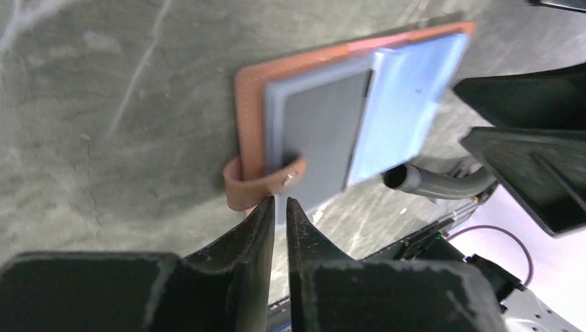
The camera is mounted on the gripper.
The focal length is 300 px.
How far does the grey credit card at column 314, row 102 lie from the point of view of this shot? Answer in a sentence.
Looking through the camera, the grey credit card is about 5.3 inches away.
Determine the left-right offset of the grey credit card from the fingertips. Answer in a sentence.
With respect to the gripper tips, the lateral displacement of the grey credit card is 0.6 inches right.
